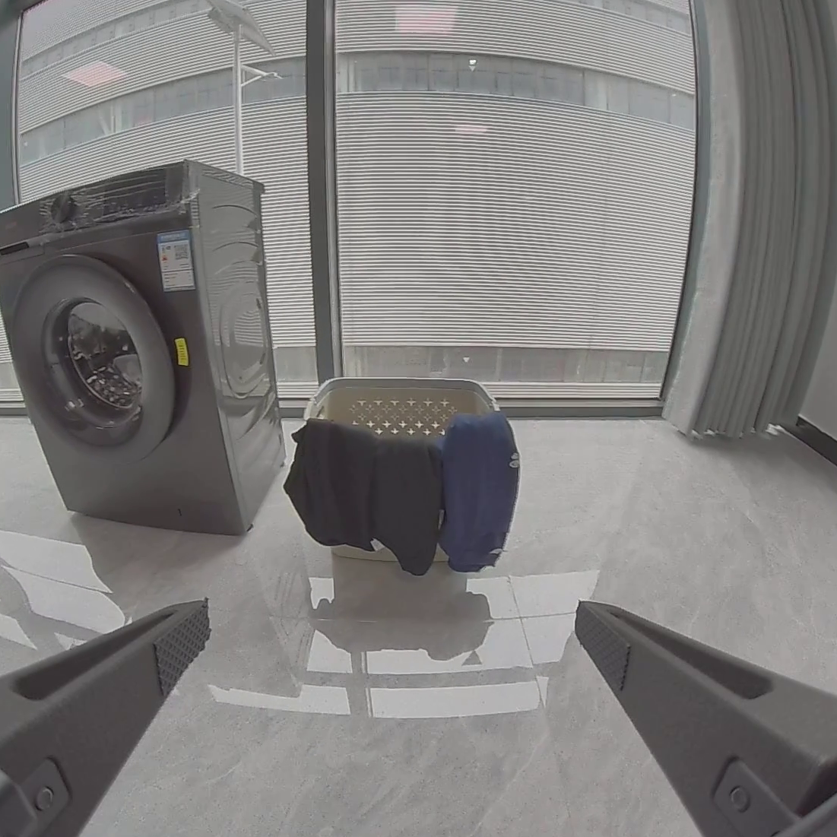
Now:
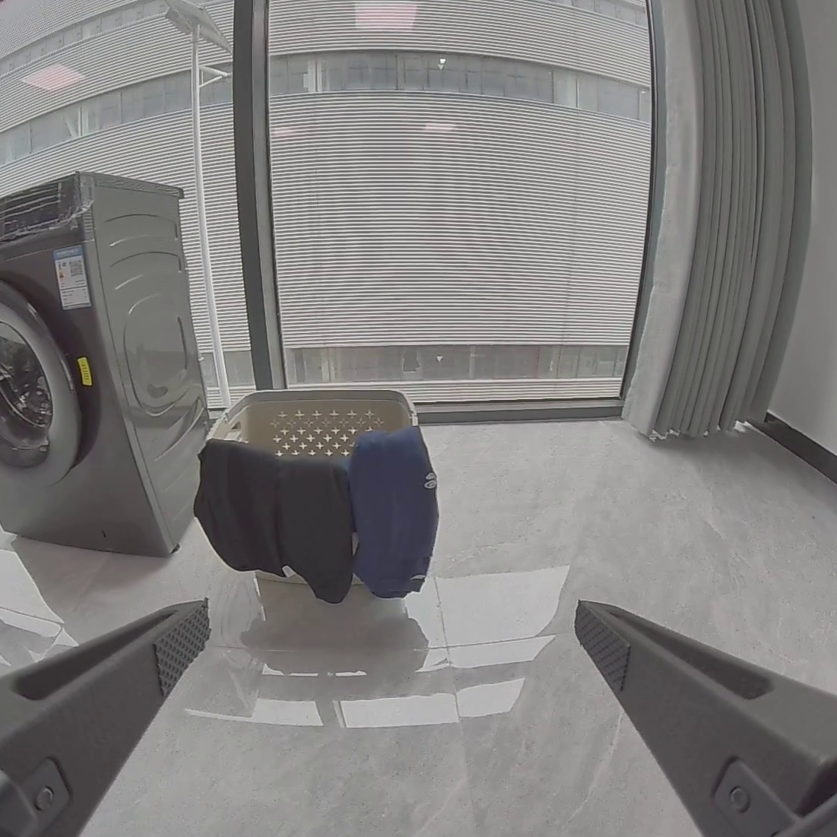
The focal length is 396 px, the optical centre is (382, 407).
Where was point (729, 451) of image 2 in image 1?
[763, 452]
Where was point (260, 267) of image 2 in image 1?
[327, 262]
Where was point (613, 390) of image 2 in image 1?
[652, 391]
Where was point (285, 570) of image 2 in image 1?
[373, 543]
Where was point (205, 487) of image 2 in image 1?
[302, 464]
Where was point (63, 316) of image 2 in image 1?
[163, 298]
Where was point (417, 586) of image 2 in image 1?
[493, 560]
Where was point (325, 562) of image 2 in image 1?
[413, 536]
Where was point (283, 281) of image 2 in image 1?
[346, 277]
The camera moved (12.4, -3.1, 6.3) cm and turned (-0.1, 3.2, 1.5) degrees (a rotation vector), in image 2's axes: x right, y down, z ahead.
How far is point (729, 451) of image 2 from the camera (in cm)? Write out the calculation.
Match in image 1: (763, 452)
Lens distortion: too large to triangulate
Depth: about 122.2 cm
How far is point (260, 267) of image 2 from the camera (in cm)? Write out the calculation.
Match in image 1: (327, 262)
Lens distortion: too large to triangulate
Depth: about 118.1 cm
